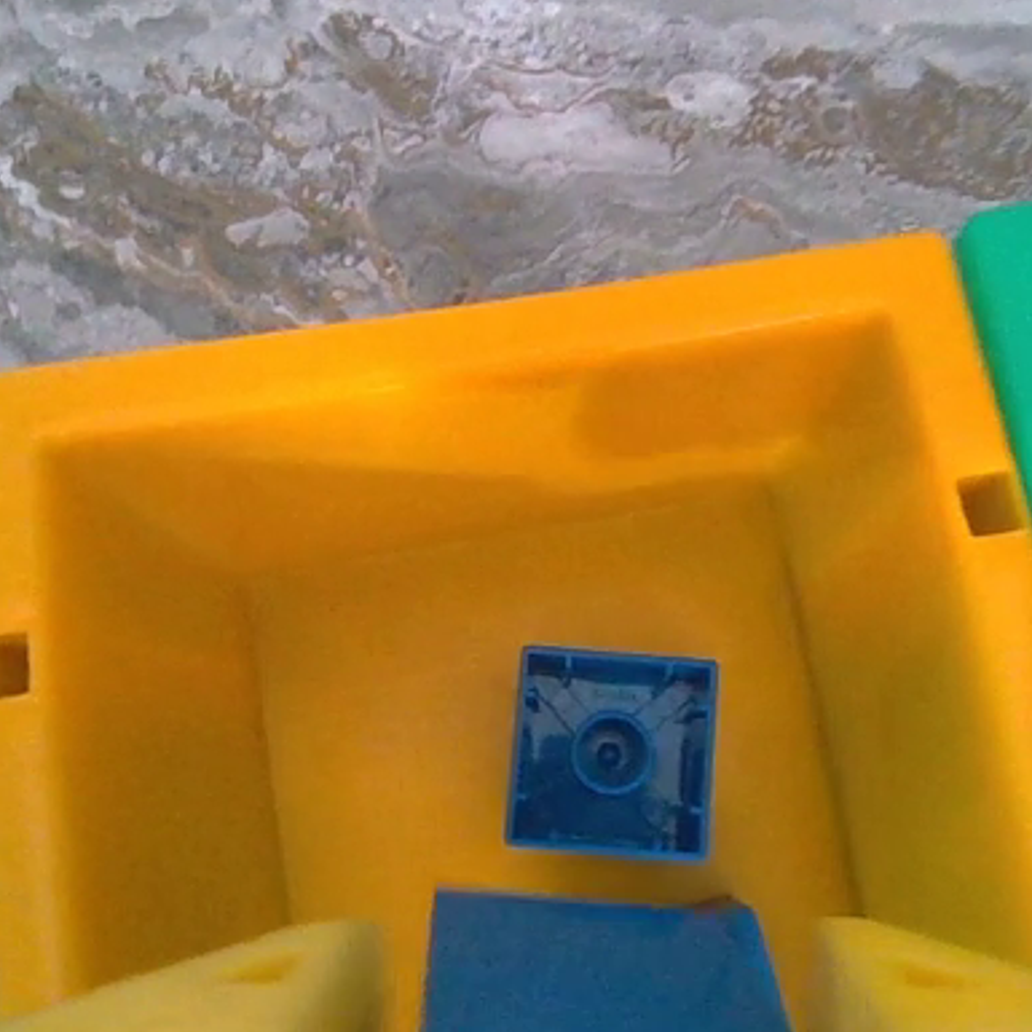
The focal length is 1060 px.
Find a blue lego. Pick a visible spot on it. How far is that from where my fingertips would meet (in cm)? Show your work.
Where the fingertips would meet: pixel (593, 978), depth ≈ 9.3 cm
Blue lego: pixel (615, 727), depth ≈ 16.4 cm
Forward = object depth − fingertip depth = 16.4 − 9.3 = 7.1 cm
Right of the fingertips ≈ 0.4 cm
Down from the fingertips ≈ -1.2 cm
Total distance = √(forward² + right² + down²) = √(7.1² + 0.4² + (-1.2)²) = 7.2 cm
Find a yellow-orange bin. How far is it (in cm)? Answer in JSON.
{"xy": [264, 566], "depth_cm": 18.0}
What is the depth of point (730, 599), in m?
0.192
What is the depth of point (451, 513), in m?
0.171
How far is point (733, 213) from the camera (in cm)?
21.1
